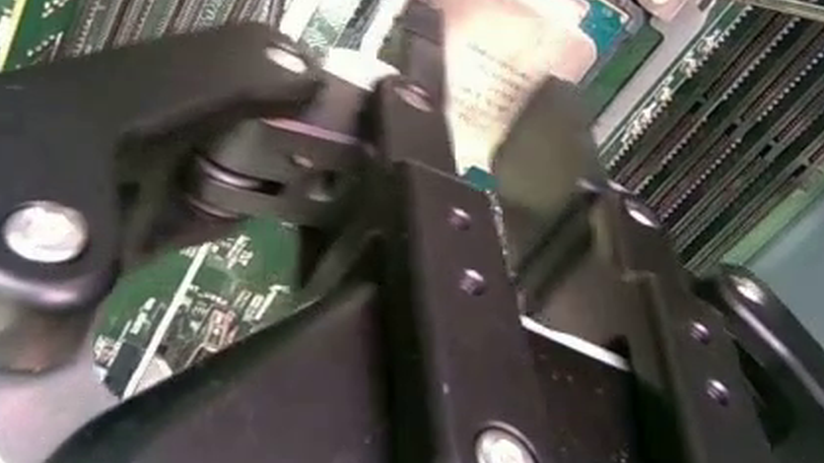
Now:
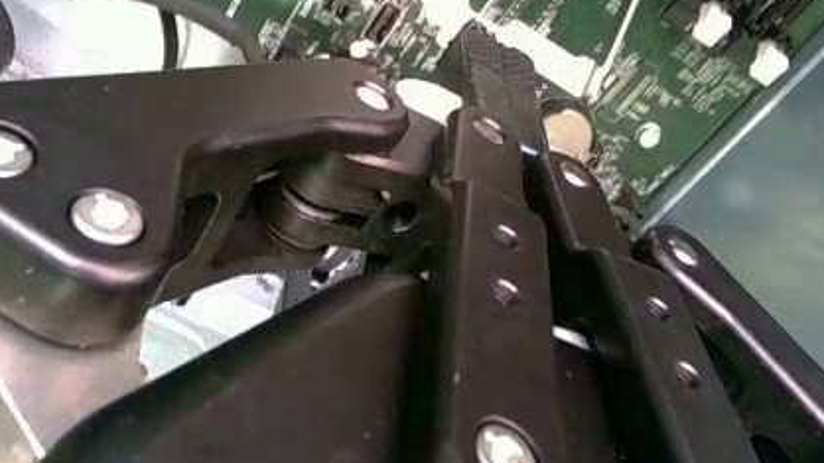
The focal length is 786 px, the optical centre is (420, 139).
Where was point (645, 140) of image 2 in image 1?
hidden
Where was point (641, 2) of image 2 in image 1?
hidden
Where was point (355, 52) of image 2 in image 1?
hidden
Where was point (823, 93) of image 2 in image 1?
hidden
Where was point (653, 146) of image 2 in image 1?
hidden
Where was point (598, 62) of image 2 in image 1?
hidden
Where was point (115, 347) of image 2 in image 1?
on the gripper
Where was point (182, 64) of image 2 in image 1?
hidden
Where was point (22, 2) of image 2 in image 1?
out of view
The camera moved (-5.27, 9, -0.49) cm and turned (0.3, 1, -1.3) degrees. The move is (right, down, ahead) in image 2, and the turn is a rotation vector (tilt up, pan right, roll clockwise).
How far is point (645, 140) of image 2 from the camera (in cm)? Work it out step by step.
Match in image 1: hidden, so can't triangulate
Estimated depth ≈ 23.9 cm
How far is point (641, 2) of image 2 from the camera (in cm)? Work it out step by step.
Match in image 1: hidden, so can't triangulate
Estimated depth ≈ 21.8 cm
